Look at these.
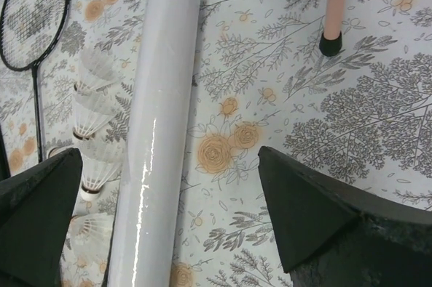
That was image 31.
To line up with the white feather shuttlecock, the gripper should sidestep left.
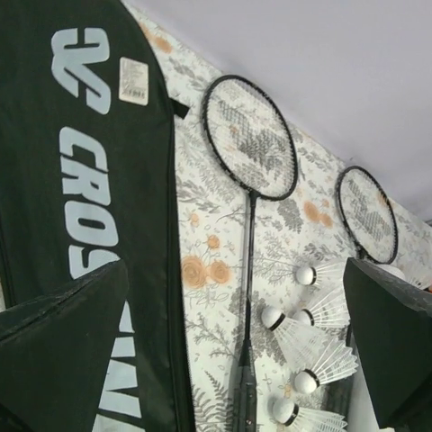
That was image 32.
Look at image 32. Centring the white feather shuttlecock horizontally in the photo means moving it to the left.
